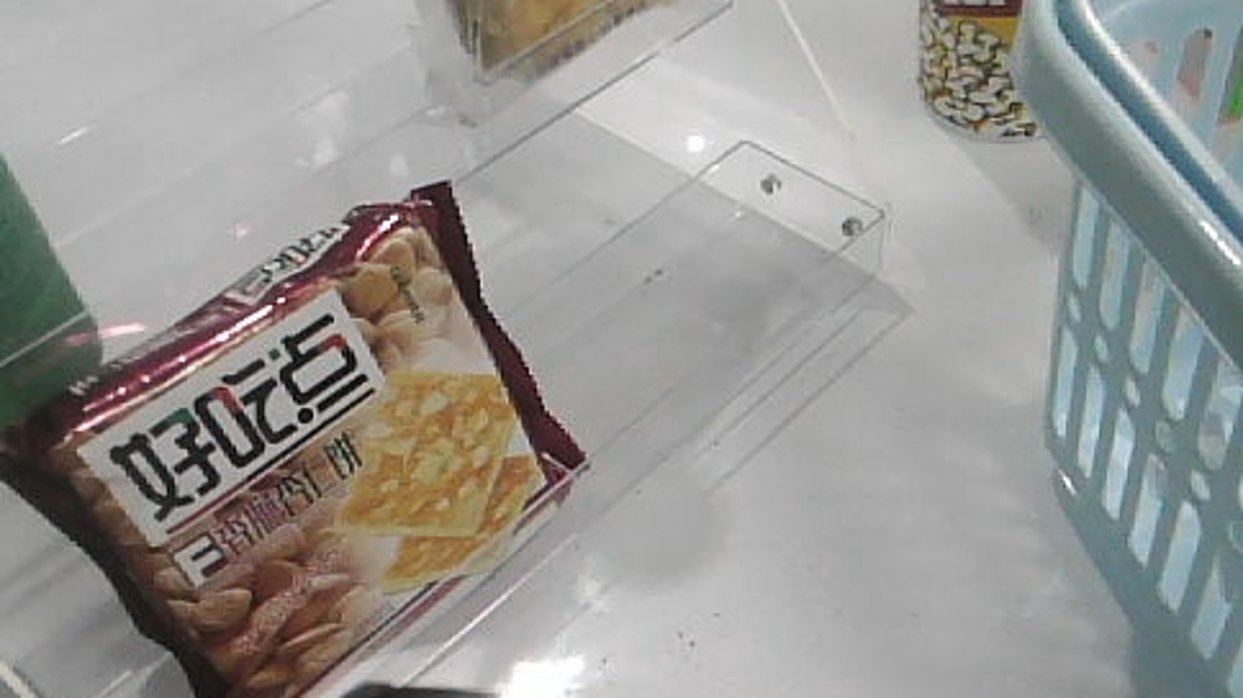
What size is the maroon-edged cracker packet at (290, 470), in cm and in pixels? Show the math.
Physical span ≈ 13.7 cm
Edges: (118, 590), (499, 325)
Span in pixels = √((499 - 118)² + (590 - 325)²) = 464 px
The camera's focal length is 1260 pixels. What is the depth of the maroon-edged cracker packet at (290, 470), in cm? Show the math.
Distance from the camera = focal length × physical span / span in pixels = 1260 × 13.7 / 464 = 37.2 cm
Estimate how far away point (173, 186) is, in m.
0.585
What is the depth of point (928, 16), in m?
0.584
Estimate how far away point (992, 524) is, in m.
0.464
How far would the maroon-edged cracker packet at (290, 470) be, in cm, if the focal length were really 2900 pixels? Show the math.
Distance from the camera = focal length × physical span / span in pixels = 2900 × 13.7 / 464 = 85.6 cm
